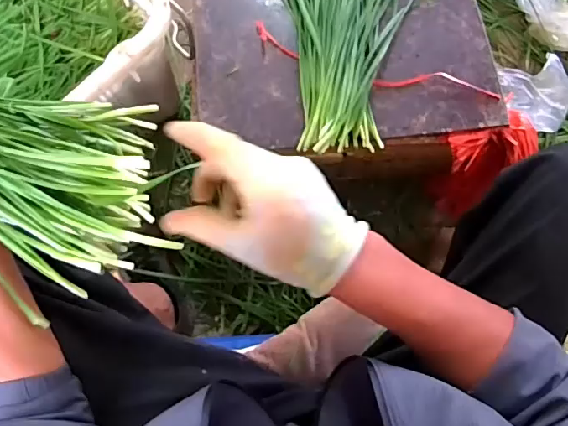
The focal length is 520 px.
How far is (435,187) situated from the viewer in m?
0.87

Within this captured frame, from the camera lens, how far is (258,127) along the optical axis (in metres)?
0.68

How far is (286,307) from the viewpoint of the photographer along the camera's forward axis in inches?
33.74

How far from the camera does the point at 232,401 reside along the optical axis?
1.407 feet

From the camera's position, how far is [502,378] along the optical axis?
382 mm

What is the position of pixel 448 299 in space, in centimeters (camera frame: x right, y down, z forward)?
(13.0, 7.2, 39.1)

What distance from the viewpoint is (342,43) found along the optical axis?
66.1cm

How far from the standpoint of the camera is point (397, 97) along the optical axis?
69.3 centimetres

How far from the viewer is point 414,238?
2.999 ft

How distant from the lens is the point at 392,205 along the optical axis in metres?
0.90

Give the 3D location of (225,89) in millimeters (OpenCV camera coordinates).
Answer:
(-79, -168, 686)

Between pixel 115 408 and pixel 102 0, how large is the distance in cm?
55.5

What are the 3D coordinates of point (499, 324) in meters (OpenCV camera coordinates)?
(0.177, 0.098, 0.393)
